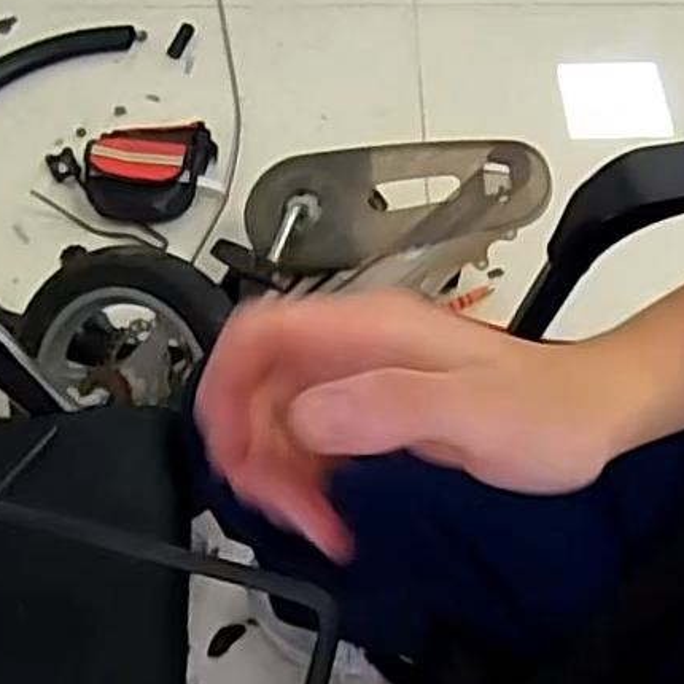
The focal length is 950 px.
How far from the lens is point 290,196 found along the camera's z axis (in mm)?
1069

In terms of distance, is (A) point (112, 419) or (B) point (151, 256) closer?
(A) point (112, 419)

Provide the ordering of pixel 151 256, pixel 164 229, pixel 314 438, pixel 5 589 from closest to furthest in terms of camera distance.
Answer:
pixel 314 438 → pixel 5 589 → pixel 151 256 → pixel 164 229

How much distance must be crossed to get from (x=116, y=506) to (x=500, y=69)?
3.857ft

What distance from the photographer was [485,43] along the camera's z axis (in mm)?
1528

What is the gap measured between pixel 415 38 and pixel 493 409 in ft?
4.326

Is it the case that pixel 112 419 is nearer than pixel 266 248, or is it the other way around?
pixel 112 419

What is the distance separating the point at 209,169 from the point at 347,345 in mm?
1044

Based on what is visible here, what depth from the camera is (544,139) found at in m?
1.701

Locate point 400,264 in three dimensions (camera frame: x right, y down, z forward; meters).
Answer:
(0.063, -0.085, 1.015)

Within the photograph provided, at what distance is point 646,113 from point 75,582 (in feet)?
4.676

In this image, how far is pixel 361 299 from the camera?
294 mm

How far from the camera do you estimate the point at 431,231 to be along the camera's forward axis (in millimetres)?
1017

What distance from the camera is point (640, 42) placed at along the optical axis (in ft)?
5.126

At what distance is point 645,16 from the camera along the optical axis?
151.9 cm

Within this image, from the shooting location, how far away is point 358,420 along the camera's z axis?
0.251 m

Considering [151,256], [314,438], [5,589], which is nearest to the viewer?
[314,438]

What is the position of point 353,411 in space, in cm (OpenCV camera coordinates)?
(0.3, 1.7, 25.1)

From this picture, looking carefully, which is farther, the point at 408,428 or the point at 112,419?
the point at 112,419

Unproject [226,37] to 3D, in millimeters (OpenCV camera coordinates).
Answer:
(-177, -469, 1419)

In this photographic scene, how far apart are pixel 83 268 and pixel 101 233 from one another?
25.3cm

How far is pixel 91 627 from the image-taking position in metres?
0.585

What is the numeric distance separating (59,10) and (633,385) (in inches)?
54.50
